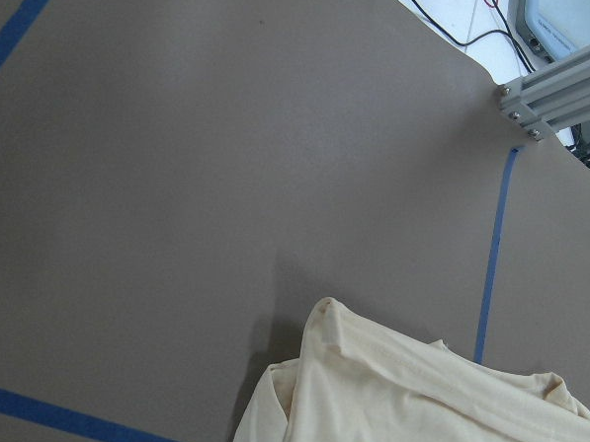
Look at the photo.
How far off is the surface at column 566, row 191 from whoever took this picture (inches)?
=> approx. 19.9 in
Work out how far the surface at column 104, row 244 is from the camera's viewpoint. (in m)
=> approx. 0.252 m
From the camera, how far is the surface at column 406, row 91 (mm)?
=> approx. 404 mm
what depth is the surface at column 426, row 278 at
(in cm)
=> approx. 37.2 cm
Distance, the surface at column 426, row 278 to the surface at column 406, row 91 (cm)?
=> approx. 16.4 cm
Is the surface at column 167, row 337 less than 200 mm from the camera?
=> no
